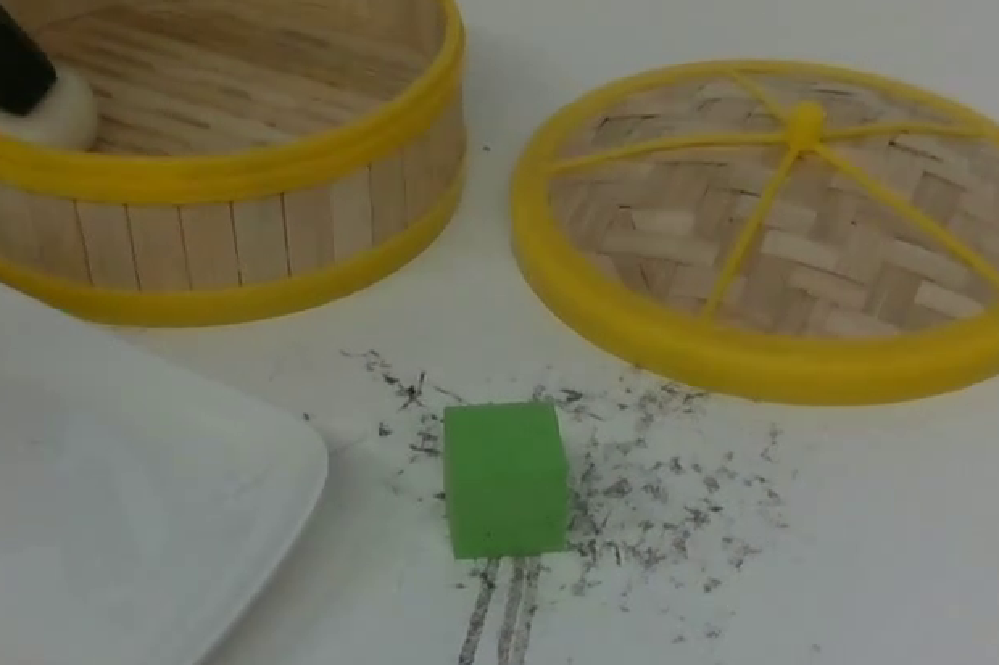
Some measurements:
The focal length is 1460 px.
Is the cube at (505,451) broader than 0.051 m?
nope

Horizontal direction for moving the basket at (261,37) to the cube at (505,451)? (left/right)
right

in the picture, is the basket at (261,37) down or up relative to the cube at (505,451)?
up

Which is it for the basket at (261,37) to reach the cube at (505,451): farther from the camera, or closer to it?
closer

